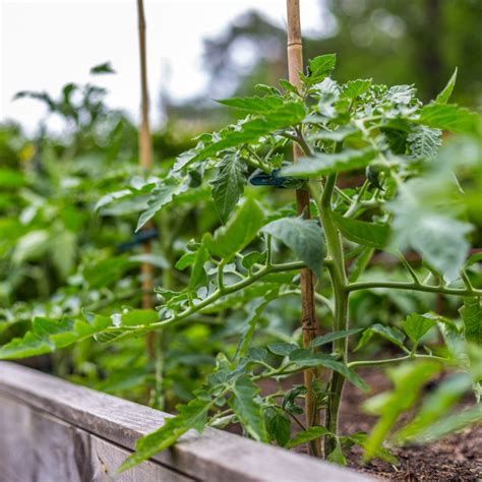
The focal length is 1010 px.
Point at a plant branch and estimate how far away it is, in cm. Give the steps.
Position in the image: (220, 294)
Opposite edges: (116, 328), (299, 261)
Span in pixels = √((299 - 116)² + (328 - 261)²) = 195 px
Actual span ≈ 15.9 cm
Distance from the camera = focal length × actual span / span in pixels = 1010 × 15.9 / 195 = 82.4 cm
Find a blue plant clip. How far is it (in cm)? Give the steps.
Position in the image: (275, 180)
Opposite edges: (250, 177), (304, 183)
Span in pixels = √((304 - 250)² + (183 - 177)²) = 54 px
Actual span ≈ 4.7 cm
Distance from the camera = focal length × actual span / span in pixels = 1010 × 4.7 / 54 = 87.9 cm
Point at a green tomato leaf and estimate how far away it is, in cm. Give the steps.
Position in the image: (252, 128)
Opposite edges: (182, 164), (304, 106)
Span in pixels = √((304 - 182)² + (164 - 106)²) = 135 px
Actual span ≈ 10.3 cm
Distance from the camera = focal length × actual span / span in pixels = 1010 × 10.3 / 135 = 77.1 cm
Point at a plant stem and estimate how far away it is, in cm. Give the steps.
Position in the image: (340, 306)
Opposite edges: (332, 174), (334, 448)
Span in pixels = √((334 - 332)² + (448 - 174)²) = 274 px
Actual span ≈ 23.2 cm
Distance from the camera = focal length × actual span / span in pixels = 1010 × 23.2 / 274 = 85.5 cm
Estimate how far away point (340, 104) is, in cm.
78.2
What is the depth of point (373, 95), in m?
0.840
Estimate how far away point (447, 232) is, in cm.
61.1
